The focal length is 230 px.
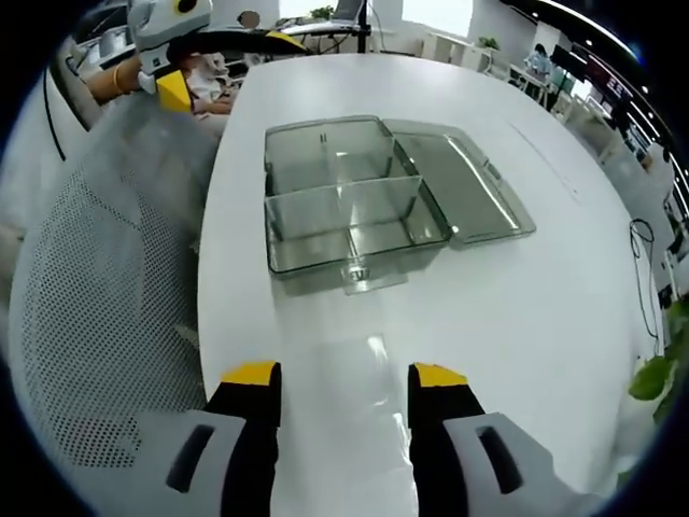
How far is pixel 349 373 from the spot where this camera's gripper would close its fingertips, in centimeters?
1.8

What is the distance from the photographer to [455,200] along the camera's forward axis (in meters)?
0.172

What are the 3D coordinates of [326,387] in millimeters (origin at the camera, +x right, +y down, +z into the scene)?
(-12, 82, 134)

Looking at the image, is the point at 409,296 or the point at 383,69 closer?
the point at 409,296

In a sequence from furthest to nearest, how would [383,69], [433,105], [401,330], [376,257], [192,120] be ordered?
[383,69], [433,105], [192,120], [401,330], [376,257]

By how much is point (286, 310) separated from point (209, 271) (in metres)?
0.079

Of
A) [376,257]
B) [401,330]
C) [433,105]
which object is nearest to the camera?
[376,257]

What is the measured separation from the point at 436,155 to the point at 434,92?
31.9cm

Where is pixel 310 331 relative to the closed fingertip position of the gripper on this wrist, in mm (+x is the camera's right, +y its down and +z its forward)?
(-28, -15, 26)

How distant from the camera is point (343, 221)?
0.182 m

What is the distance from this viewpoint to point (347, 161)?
0.229 metres

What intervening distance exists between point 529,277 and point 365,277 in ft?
0.582

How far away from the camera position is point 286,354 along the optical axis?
0.143m

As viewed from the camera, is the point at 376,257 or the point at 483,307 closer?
the point at 376,257

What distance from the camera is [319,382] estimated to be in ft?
0.445

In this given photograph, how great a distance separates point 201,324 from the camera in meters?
0.149

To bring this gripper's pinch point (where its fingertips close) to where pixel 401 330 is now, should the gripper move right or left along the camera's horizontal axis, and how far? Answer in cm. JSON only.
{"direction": "right", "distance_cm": 3.5}

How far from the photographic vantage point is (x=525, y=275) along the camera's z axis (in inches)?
6.78

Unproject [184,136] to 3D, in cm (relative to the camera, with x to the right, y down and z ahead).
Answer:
(-21.4, -17.0, 21.2)

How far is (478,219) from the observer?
163 millimetres

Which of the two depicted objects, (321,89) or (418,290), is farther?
(321,89)

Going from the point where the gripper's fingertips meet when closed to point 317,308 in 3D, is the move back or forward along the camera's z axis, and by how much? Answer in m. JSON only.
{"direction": "forward", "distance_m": 0.034}

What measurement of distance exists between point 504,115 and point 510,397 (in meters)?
0.567

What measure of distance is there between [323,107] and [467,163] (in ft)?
0.773

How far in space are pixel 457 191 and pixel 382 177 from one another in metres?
0.075

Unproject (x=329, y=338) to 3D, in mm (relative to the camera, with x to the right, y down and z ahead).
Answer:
(-11, 52, 150)

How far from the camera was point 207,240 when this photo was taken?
0.184 meters
